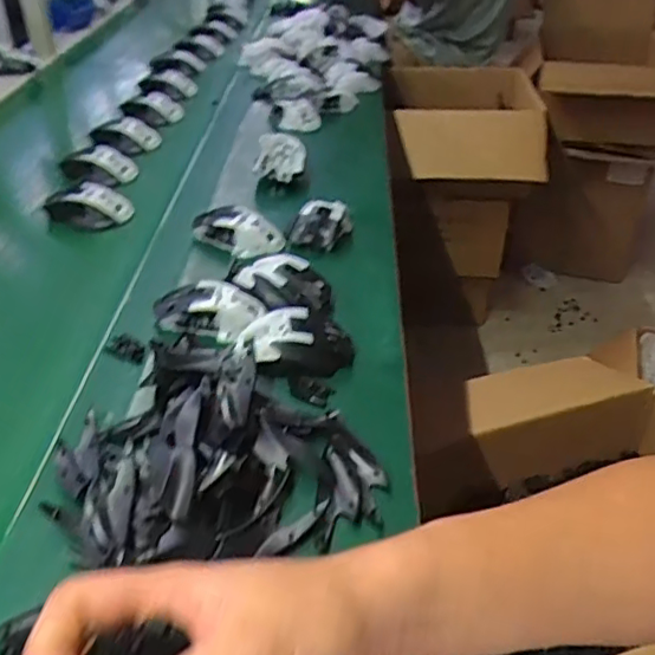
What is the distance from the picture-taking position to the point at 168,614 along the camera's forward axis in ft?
0.908

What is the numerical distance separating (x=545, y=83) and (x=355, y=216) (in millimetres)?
853

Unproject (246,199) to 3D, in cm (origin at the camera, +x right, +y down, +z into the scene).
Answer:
(-11.0, -17.4, 92.7)

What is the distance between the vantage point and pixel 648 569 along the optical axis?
33.8cm

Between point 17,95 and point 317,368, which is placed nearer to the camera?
point 317,368

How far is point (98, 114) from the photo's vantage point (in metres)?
1.942

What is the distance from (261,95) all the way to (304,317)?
2.044 feet

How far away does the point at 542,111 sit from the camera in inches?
55.42

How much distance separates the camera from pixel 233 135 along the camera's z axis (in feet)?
3.427

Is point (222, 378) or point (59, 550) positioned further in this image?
point (222, 378)

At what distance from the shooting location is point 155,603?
27.9cm

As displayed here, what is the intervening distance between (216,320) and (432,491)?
0.561 metres

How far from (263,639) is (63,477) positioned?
1.080 feet

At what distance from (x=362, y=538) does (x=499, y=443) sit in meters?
0.597

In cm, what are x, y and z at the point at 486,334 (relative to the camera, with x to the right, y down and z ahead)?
(41.6, 1.7, 179.3)

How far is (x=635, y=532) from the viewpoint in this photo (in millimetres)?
343

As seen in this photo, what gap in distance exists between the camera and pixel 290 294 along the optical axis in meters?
0.711

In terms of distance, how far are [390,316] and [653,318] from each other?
1.414 m

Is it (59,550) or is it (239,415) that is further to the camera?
(239,415)

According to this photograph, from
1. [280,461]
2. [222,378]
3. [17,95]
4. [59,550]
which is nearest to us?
[59,550]

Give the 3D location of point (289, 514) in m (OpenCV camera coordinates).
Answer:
(-0.030, 0.147, 0.539)

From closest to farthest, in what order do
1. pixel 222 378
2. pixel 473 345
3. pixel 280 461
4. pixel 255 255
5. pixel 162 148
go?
pixel 280 461 → pixel 222 378 → pixel 255 255 → pixel 162 148 → pixel 473 345

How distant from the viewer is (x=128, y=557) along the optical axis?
0.470 meters
